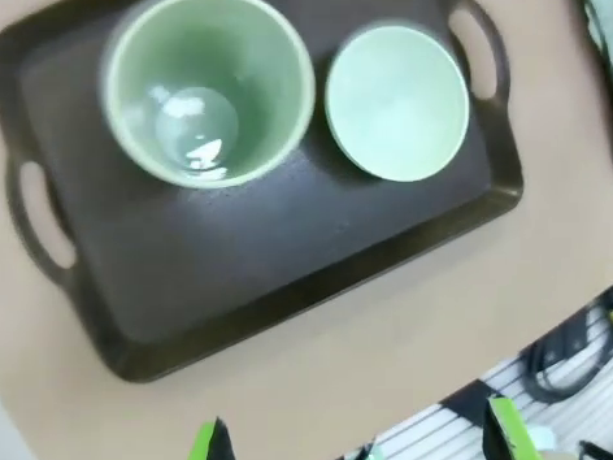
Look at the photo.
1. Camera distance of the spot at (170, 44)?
Around 8.9 in.
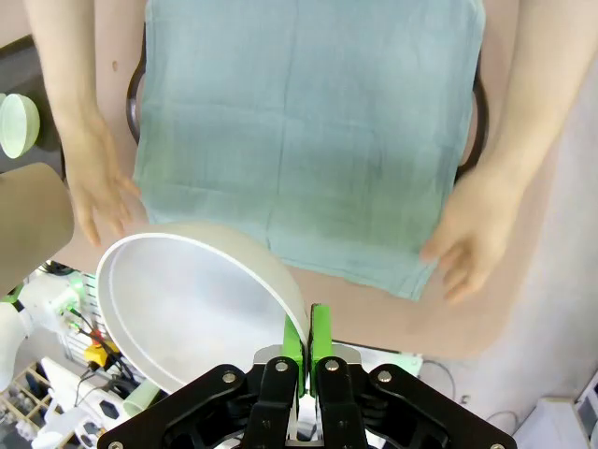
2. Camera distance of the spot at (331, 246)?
Around 15.7 in.
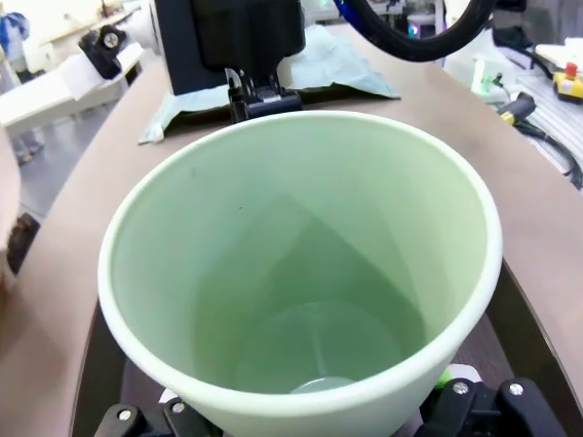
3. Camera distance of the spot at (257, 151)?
Around 4.9 in.
